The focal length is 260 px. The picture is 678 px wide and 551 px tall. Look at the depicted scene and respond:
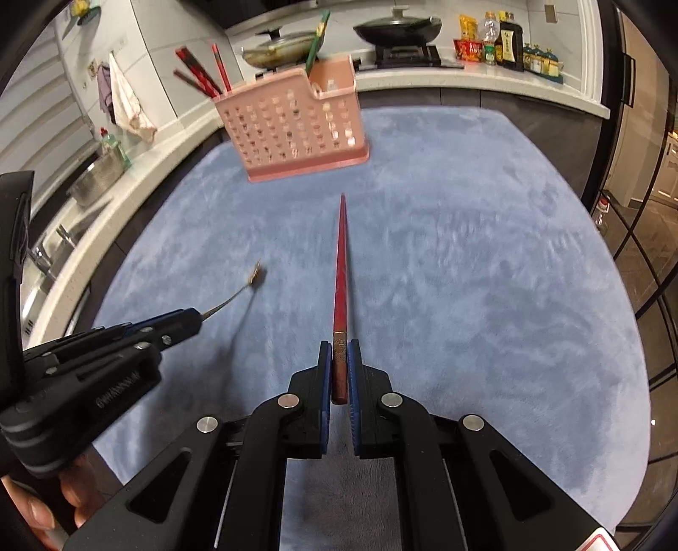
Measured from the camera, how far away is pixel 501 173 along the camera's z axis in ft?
0.859

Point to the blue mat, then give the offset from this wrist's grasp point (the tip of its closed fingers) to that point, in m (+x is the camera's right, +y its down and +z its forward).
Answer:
(466, 276), offset (0.099, -0.043, 0.063)

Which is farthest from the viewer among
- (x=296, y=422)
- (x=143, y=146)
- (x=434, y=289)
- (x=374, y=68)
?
(x=143, y=146)

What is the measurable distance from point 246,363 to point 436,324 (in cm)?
14.6

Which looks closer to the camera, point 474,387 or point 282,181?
point 474,387

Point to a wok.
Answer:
[398, 28]

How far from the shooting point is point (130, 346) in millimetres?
80

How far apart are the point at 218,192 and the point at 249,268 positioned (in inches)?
8.28

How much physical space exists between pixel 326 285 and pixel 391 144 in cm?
25.6

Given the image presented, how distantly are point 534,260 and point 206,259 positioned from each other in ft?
1.115

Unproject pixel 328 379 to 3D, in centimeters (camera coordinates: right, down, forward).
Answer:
(-0.4, 3.5, 9.3)

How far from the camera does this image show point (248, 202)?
12.84 inches

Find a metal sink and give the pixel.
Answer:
(93, 178)

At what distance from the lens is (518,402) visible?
5.05 inches

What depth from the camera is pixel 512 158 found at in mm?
278

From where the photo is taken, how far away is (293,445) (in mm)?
63

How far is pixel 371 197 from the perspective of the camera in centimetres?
27.4

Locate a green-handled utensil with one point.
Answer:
[318, 38]

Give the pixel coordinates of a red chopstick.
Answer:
[340, 263]

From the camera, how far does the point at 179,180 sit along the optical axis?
1.766 ft

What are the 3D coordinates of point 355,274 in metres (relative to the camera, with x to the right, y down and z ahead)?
(0.012, -0.008, 0.217)

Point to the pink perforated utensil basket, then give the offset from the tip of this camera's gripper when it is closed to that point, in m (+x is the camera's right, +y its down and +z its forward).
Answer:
(293, 131), offset (-0.061, -0.231, 0.160)

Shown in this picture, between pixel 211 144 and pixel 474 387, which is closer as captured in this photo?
pixel 474 387
